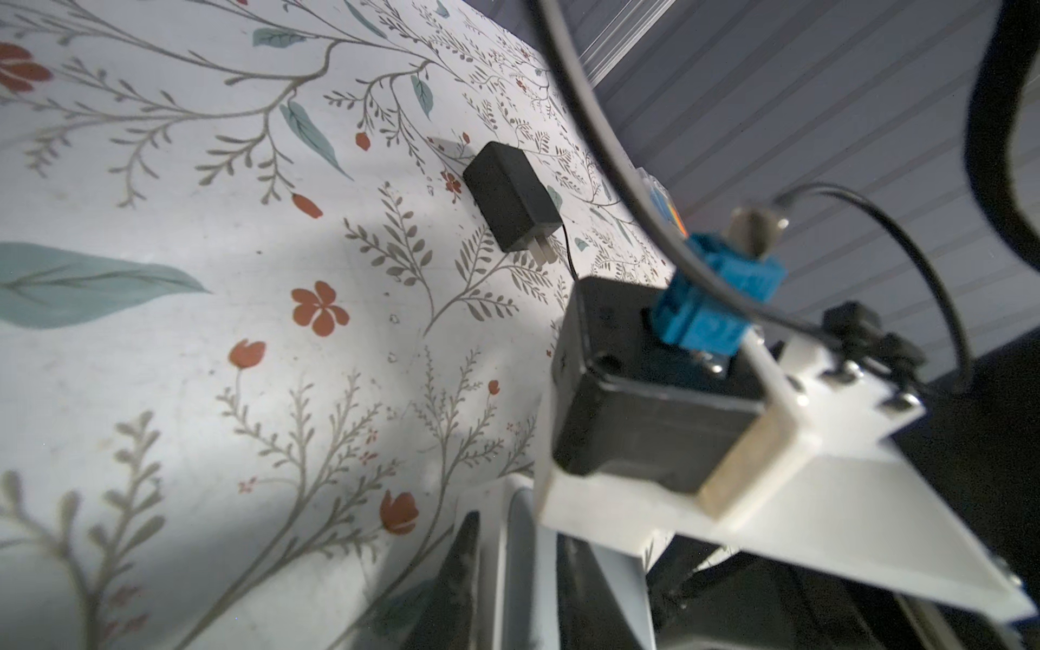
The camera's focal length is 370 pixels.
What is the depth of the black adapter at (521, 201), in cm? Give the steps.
Real size: about 3.8 cm
Edge pixels: (486, 221), (545, 189)
Size in the image = sqrt((545 - 486)^2 + (221 - 189)^2) = 67 px
Distance from the camera = focal length * real size / size in the image = 370 * 3.8 / 67 = 21.0 cm
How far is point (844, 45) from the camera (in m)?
0.48
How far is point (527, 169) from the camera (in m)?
0.21
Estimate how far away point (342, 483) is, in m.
0.10
